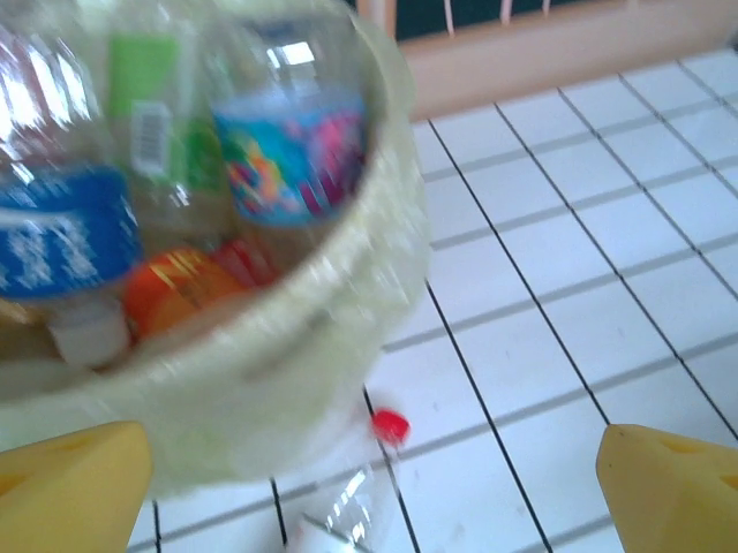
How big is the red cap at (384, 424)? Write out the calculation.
True size ≈ 3.1 cm
Edges: (372, 418), (406, 435)
Apparent size = √((406 − 372)² + (435 − 418)²) = 38 px
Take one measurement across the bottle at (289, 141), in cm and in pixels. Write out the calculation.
True size ≈ 6.5 cm
Edges: (222, 148), (364, 134)
Apparent size = √((364 − 222)² + (148 − 134)²) = 143 px
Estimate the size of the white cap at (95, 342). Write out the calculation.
True size ≈ 3.2 cm
Edges: (79, 303), (104, 364)
Apparent size = √((104 − 79)² + (364 − 303)²) = 66 px
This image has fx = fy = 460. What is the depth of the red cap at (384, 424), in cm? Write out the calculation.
Depth = focal length × true size / apparent size = 460 × 3.1 / 38 = 37.5 cm
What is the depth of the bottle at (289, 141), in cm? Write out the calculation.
Depth = focal length × true size / apparent size = 460 × 6.5 / 143 = 20.9 cm
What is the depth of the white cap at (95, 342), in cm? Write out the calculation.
Depth = focal length × true size / apparent size = 460 × 3.2 / 66 = 22.3 cm
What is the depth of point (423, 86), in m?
0.58
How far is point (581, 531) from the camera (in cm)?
36.5
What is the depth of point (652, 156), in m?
0.58
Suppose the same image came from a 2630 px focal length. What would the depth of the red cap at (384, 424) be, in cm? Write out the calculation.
Depth = focal length × true size / apparent size = 2630 × 3.1 / 38 = 214.6 cm
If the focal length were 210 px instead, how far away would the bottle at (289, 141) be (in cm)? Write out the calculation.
Depth = focal length × true size / apparent size = 210 × 6.5 / 143 = 9.5 cm
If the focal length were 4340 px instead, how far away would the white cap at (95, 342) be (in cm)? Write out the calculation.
Depth = focal length × true size / apparent size = 4340 × 3.2 / 66 = 210.4 cm
